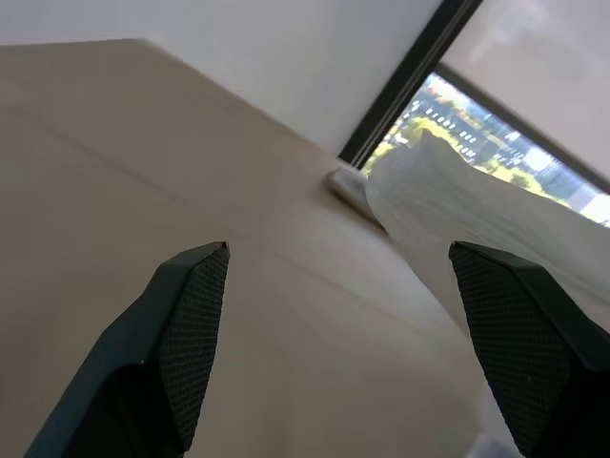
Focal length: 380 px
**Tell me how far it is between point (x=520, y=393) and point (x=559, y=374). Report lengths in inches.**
0.5

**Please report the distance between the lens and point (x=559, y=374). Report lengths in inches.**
2.4

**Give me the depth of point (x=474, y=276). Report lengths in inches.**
3.7

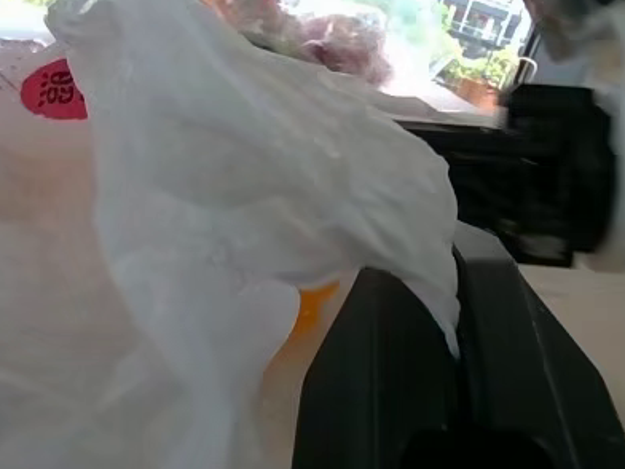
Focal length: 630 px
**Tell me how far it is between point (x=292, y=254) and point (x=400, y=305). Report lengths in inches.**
0.9

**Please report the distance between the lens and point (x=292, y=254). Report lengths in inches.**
3.5

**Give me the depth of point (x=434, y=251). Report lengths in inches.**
3.1

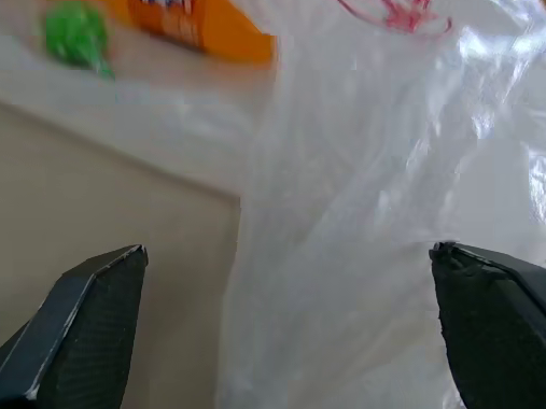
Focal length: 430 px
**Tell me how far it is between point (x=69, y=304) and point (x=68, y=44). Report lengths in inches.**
5.6

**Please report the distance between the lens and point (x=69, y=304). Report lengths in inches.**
2.6

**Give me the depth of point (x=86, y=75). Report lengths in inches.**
6.6

